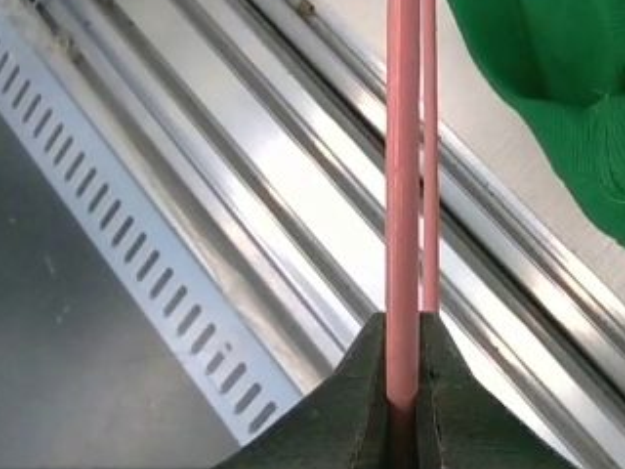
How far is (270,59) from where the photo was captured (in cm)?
32.3

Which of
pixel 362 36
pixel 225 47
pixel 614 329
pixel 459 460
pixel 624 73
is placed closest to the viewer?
pixel 459 460

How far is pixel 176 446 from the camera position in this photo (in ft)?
1.150

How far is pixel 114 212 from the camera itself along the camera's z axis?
370 mm

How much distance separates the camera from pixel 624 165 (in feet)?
0.624

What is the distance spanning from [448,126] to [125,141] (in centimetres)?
16.0

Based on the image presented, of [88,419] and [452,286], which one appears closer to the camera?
[452,286]

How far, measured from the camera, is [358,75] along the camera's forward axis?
0.302m

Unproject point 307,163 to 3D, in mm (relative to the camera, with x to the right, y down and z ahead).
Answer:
(-1, -29, 313)

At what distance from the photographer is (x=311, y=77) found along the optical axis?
12.48 inches

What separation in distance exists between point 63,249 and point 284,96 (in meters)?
0.142

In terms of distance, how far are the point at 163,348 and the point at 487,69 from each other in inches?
7.78

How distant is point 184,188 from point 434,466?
28.1 centimetres

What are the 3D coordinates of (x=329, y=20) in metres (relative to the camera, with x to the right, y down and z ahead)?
(0.007, -0.086, 0.309)

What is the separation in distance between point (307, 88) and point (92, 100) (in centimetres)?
11.9

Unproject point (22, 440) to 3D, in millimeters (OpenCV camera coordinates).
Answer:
(-142, 102, 403)

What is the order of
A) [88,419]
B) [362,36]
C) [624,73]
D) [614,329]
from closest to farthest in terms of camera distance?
[624,73] → [614,329] → [362,36] → [88,419]

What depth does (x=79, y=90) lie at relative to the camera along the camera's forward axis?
0.382 metres

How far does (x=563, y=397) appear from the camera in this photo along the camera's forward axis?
10.04 inches

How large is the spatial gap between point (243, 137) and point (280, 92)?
1.00 inches

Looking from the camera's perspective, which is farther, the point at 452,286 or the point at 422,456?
the point at 452,286

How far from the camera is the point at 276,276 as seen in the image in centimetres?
32.1

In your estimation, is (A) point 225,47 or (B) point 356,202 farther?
(A) point 225,47
